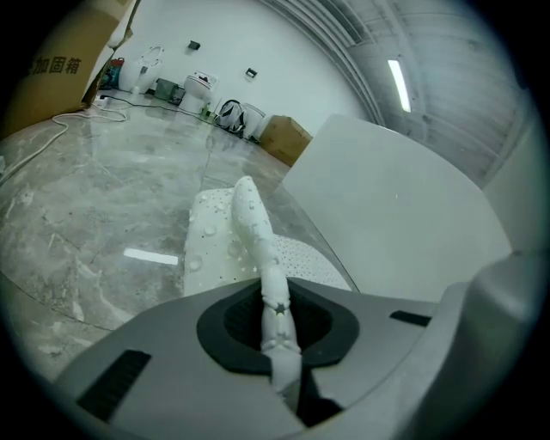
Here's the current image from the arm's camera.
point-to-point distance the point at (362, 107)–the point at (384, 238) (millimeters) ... 4218
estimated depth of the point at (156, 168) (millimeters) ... 259
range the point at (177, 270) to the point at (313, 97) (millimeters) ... 3416
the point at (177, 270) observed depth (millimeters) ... 148
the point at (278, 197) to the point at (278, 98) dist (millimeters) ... 2611
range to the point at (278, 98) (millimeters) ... 2018
